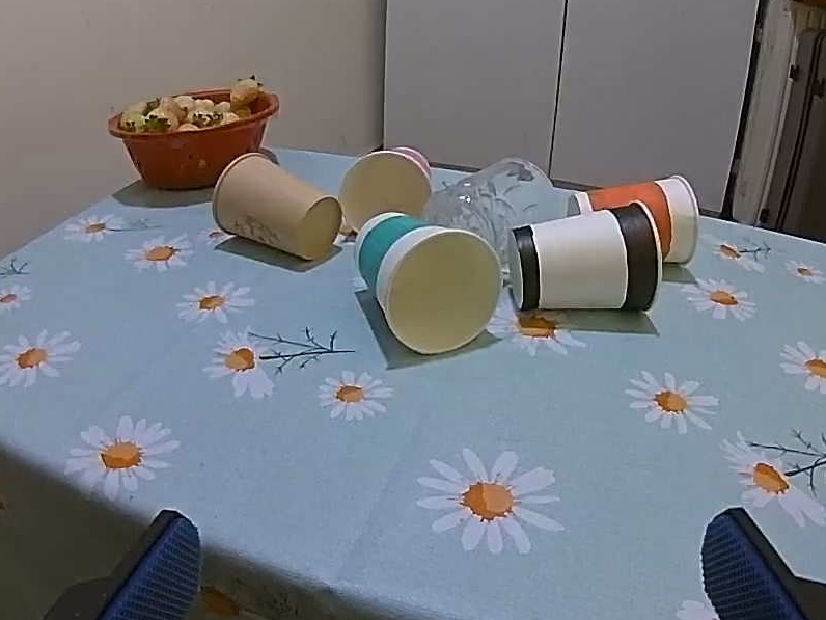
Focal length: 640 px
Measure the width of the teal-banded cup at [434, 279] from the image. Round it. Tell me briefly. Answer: 9 cm or so.
